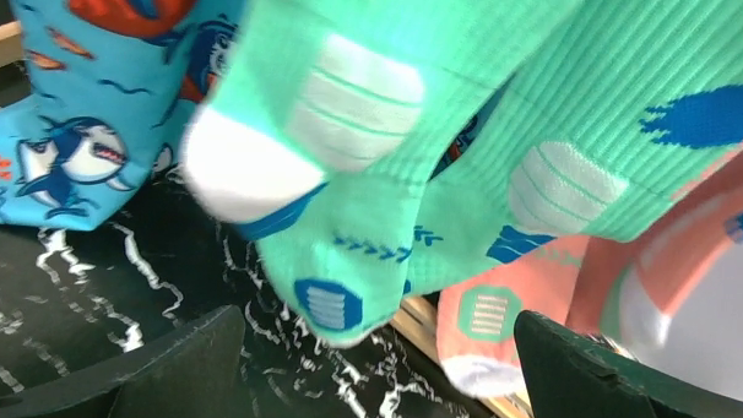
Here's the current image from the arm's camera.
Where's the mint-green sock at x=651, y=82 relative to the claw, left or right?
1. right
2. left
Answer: 1
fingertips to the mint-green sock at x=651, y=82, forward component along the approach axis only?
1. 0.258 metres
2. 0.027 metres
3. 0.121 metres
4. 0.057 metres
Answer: 4
